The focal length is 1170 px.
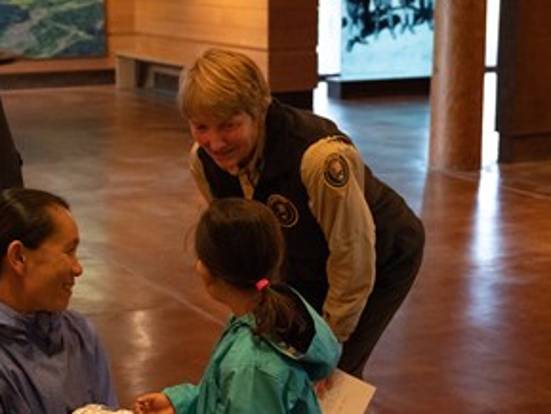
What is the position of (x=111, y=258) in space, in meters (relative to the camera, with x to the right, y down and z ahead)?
(-0.83, 0.26, 5.90)

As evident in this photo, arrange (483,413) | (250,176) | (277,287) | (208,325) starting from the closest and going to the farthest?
(277,287)
(250,176)
(483,413)
(208,325)

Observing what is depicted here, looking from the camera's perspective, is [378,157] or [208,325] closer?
[208,325]

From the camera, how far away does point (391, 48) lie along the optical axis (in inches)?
536

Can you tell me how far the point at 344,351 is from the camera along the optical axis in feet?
8.50

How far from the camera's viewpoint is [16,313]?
201 centimetres

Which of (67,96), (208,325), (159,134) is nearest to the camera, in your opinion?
(208,325)

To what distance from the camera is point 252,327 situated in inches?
76.2

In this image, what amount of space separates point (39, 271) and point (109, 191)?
563 centimetres

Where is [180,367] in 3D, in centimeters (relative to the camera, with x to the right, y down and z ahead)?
(-35, 59, 428)

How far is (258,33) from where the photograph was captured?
10811mm

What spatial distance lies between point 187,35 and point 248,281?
10.6m

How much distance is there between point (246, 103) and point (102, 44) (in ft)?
39.9

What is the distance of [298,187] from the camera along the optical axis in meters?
2.41

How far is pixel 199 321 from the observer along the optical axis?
4.86 meters

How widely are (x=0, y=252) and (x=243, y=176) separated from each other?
609mm

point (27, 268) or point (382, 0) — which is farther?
point (382, 0)

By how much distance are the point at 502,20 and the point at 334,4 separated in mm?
5565

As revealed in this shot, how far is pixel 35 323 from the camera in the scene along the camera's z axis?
2.05 meters

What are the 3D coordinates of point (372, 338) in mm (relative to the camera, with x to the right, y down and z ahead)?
(218, 295, 2642)

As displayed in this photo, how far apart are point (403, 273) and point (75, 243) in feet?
2.84

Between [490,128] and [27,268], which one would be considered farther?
[490,128]

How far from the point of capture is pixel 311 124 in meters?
2.45
